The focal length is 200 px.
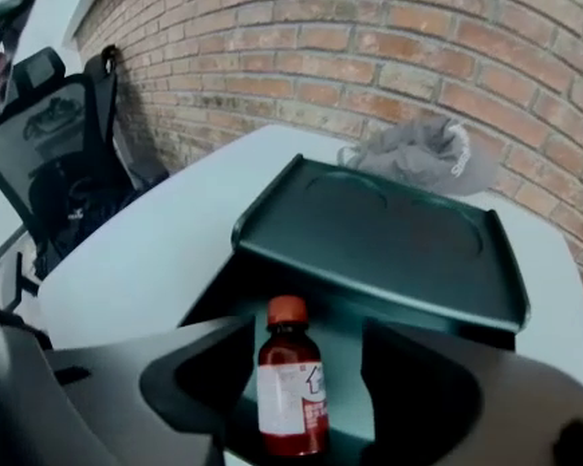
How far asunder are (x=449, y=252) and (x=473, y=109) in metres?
0.33

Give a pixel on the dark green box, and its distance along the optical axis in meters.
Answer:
[383, 237], 0.157 meters

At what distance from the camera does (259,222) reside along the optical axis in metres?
0.17

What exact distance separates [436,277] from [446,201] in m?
0.10

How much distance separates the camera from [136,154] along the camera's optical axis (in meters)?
1.34

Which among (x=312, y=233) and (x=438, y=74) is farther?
(x=438, y=74)

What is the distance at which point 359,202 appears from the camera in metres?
0.18

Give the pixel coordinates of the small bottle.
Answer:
[292, 393]

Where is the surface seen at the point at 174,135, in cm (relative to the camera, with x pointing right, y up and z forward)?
(-56.8, 45.6, 84.6)

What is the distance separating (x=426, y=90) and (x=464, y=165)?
0.567ft

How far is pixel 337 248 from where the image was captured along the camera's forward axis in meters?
0.15

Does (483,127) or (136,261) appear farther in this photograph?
(483,127)

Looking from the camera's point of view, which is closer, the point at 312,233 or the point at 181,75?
the point at 312,233

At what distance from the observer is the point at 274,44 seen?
0.37 m

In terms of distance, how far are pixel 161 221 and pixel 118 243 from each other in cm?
6.8

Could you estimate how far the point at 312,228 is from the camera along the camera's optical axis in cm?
16.4

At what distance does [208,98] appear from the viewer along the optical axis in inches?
22.95

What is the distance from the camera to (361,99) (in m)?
0.36

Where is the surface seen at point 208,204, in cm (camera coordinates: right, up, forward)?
(-12.5, 4.2, 29.2)
